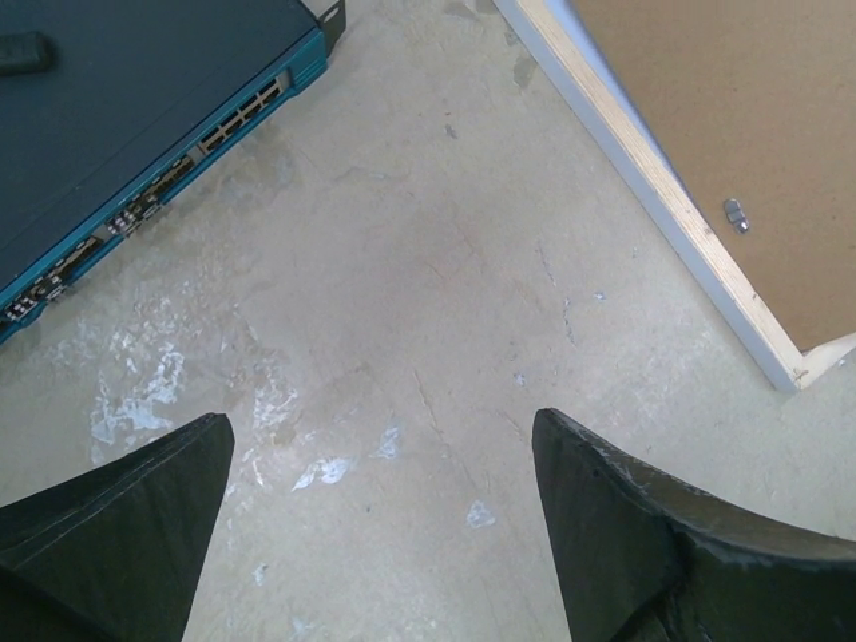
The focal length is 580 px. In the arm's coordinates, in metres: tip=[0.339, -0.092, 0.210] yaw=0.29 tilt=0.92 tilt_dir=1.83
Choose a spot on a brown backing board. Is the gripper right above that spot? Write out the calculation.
Brown backing board: pixel (803, 99)
Going straight down, the gripper lands at: (383, 397)
Offset right in the picture ≈ 0.226 m
Offset up in the picture ≈ 0.162 m
Picture right, in the arm's axes = (cos(yaw), sin(yaw)) = (cos(0.29), sin(0.29)) = (0.958, 0.286)
Picture up, in the arm's axes = (-sin(yaw), cos(yaw)) = (-0.286, 0.958)
Move = offset right · picture right + offset up · picture up = 0.226 · (0.958, 0.286) + 0.162 · (-0.286, 0.958) = (0.170, 0.220) m
Target = tip + move = (0.339, -0.092) + (0.170, 0.220) = (0.509, 0.128) m
Length of the move = √(0.170² + 0.220²) = 0.278 m
Lined up (within 0.02 m)? 0.278 ≥ 0.02, so no
